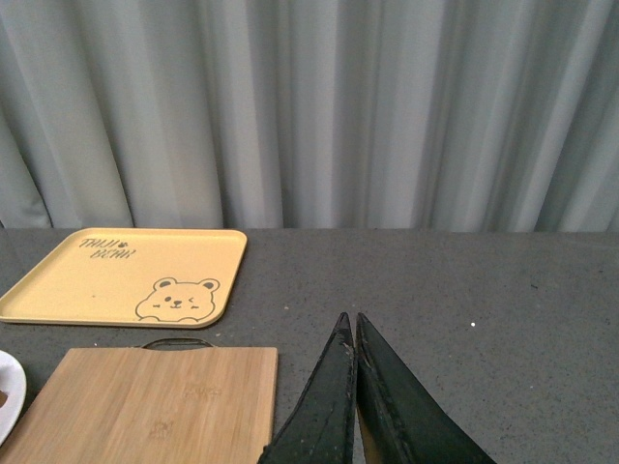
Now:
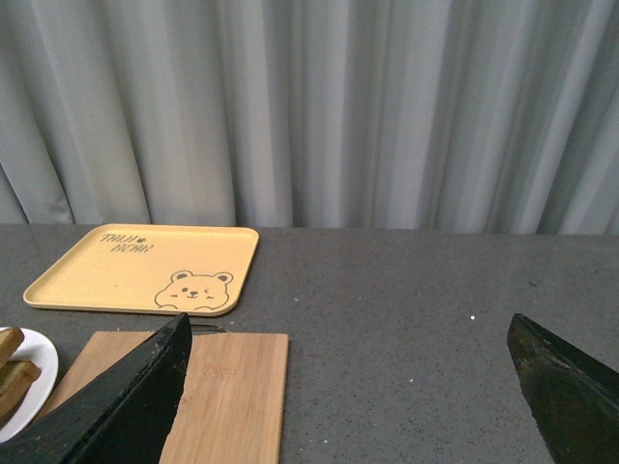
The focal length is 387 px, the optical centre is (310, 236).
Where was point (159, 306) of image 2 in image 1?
[140, 318]
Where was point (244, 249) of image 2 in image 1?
[231, 253]
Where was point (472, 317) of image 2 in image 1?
[472, 324]
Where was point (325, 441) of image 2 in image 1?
out of view
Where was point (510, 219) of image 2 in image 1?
[509, 217]
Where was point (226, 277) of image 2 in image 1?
[212, 285]
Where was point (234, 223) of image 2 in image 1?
[221, 225]
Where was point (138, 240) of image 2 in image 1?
[120, 244]
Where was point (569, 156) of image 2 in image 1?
[570, 150]
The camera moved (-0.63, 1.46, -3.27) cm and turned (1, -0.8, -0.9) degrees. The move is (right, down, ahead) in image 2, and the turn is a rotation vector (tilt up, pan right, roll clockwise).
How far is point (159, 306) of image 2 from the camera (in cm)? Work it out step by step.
Match in image 1: (140, 318)
Lens distortion: small
Without the rotation = (140, 318) rotated by (-1, 0.8, 0.9) degrees = (144, 322)
Disparity in y = 322 − 306 = 16 px
Pixels from centre = 322 − 236 = 86 px
Depth = (focal length × move down − pixels from centre × move ahead) / disparity = (387 × 1.46 − 86 × (-3.27)) / 16 = (565.02 − (-281.22)) / 16 = 846.24 / 16 = 52.9 cm
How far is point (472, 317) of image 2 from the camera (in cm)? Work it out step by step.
Match in image 1: (472, 324)
Lens distortion: small
Without the rotation = (472, 324) rotated by (-1, 0.8, 0.9) degrees = (478, 334)
Disparity in y = 334 − 317 = 17 px
Pixels from centre = 334 − 236 = 98 px
Depth = (focal length × move down − pixels from centre × move ahead) / disparity = (387 × 1.46 − 98 × (-3.27)) / 17 = (565.02 − (-320.46)) / 17 = 885.48 / 17 = 52.1 cm
